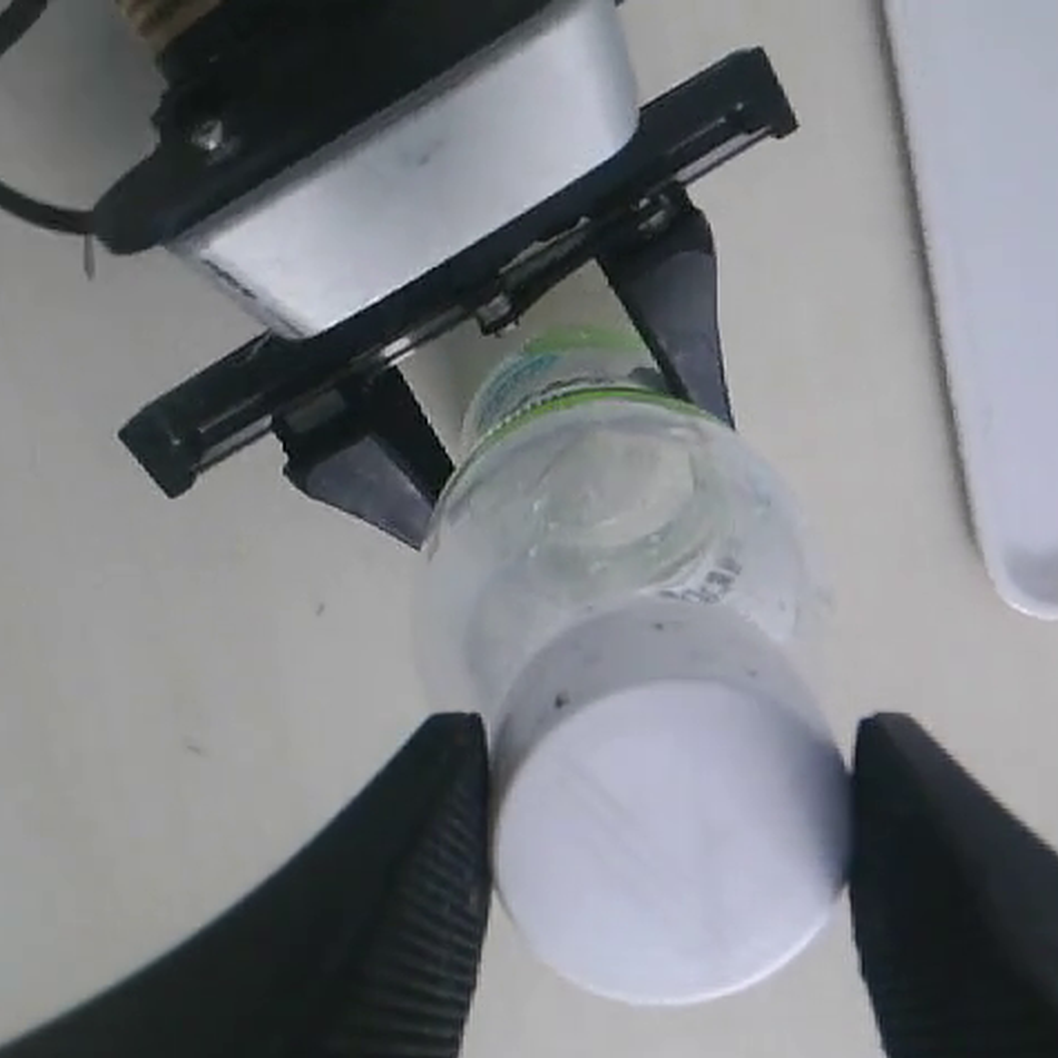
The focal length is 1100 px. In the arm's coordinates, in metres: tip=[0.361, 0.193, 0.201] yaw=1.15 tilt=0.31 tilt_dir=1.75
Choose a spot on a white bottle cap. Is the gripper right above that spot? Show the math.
White bottle cap: pixel (676, 829)
Spot straight below the gripper: (465, 467)
Gap right in the picture: about -0.005 m (as if seen from straight overhead; perspective puts the point's pixel right of the landing spot)
Gap up in the picture: about 0.006 m (as if seen from straight overhead; perspective puts the point's pixel below the landing spot)
Picture right, in the arm's axes = (cos(yaw), sin(yaw)) = (cos(1.15), sin(1.15)) = (0.408, 0.913)
Picture up, in the arm's axes = (-sin(yaw), cos(yaw)) = (-0.913, 0.408)
Move = gap right * picture right + gap up * picture up = -0.005 * (0.408, 0.913) + 0.006 * (-0.913, 0.408) = (-0.008, -0.002) m
New position = tip + move = (0.361, 0.193) + (-0.008, -0.002) = (0.353, 0.191) m
Length of the move = sqrt((-0.008)^2 + (-0.002)^2) = 0.008 m
Lined up (within 0.02 m)? 0.008 < 0.02, so yes
